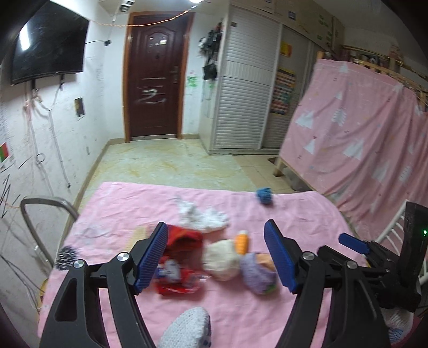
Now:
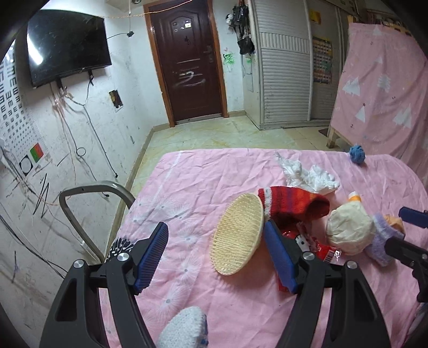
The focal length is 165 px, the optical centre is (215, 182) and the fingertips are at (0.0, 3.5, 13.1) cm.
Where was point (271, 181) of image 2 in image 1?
[172, 216]
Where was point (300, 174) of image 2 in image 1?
[191, 214]
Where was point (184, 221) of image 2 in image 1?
[107, 239]
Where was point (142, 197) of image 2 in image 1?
[82, 217]
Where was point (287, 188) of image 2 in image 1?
[168, 226]
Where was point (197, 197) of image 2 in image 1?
[117, 223]
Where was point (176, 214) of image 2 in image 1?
[102, 233]
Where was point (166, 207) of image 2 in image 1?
[97, 227]
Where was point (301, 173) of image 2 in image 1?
[191, 213]
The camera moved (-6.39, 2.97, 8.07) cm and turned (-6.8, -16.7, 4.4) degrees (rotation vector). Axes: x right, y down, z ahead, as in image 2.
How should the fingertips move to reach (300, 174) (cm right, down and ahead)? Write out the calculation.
In image 1: (191, 214)
Lens distortion: too large to triangulate
Depth ≈ 18.2 cm
Right of the camera ≈ 10.5 cm
Down from the camera ≈ -1.0 cm
From the fingertips = (right, down, depth) − fingertips = (10.5, -1.0, 18.2) − (0.0, 3.5, 13.1) = (10.5, -4.5, 5.1) cm
Would closing now pinch that exact spot? no
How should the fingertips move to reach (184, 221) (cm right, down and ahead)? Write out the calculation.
In image 1: (107, 239)
Lens distortion: too large to triangulate
Depth ≈ 18.2 cm
Right of the camera ≈ -3.5 cm
Down from the camera ≈ 4.5 cm
From the fingertips = (right, down, depth) − fingertips = (-3.5, 4.5, 18.2) − (0.0, 3.5, 13.1) = (-3.5, 1.0, 5.1) cm
Would closing now pinch that exact spot? no
